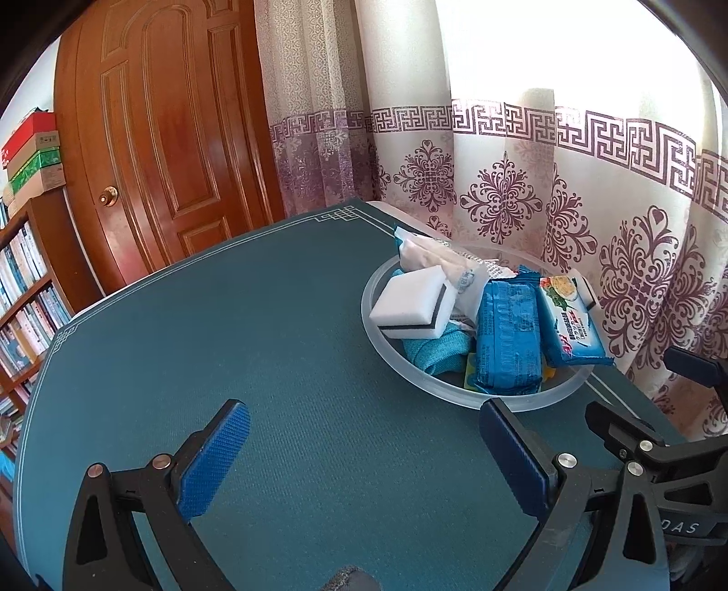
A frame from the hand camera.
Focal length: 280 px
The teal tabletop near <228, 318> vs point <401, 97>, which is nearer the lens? the teal tabletop near <228, 318>
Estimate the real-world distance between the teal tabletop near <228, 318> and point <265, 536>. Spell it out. two hundred forty-five millimetres
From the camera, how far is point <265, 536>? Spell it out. one hundred thirty-two millimetres
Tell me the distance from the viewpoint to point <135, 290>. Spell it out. three hundred ninety-four millimetres
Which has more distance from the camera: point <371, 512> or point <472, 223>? point <472, 223>
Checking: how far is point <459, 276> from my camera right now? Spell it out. two hundred seven millimetres
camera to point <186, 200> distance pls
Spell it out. seven hundred sixty-five millimetres
